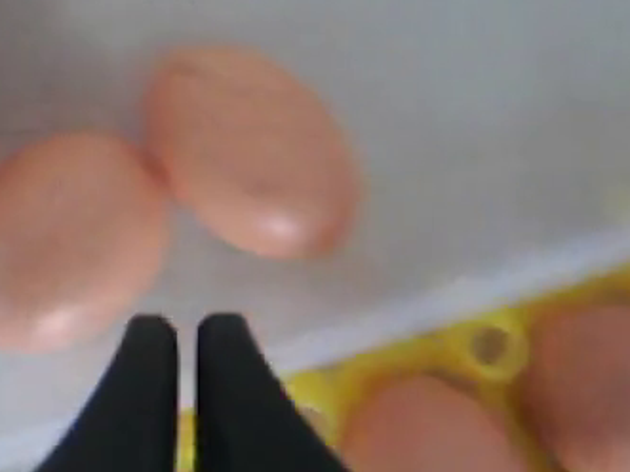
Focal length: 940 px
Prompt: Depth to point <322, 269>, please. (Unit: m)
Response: 0.257

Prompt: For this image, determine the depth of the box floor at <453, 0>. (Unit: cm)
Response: 25.2

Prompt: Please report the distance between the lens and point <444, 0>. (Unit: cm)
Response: 25.1

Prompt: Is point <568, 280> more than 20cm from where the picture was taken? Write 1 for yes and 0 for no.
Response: 1

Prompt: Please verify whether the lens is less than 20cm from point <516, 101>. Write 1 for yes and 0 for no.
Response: 0

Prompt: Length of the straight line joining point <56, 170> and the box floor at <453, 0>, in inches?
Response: 4.7

